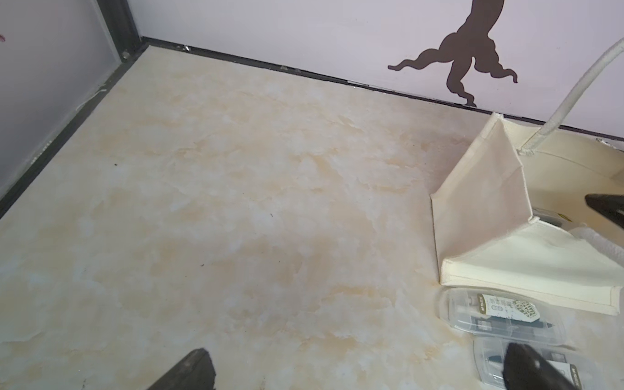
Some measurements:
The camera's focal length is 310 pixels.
Tell me the distance from the viewpoint to point (67,326).
Around 303 mm.

How far is point (26,132) from where the picture was taken?
Around 448 mm.

Report the depth value at point (536,319).
Around 308 mm.

